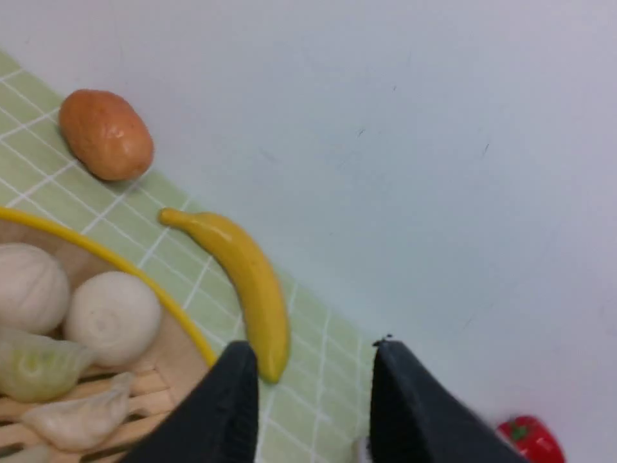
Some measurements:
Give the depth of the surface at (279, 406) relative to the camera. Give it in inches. About 17.5 in
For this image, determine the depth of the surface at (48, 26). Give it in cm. About 51.7 cm
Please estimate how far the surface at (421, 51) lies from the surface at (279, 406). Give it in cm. About 31.4 cm
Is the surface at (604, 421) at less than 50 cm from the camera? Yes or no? No
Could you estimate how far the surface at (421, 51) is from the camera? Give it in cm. About 49.5 cm
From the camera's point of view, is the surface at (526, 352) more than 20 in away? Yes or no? Yes
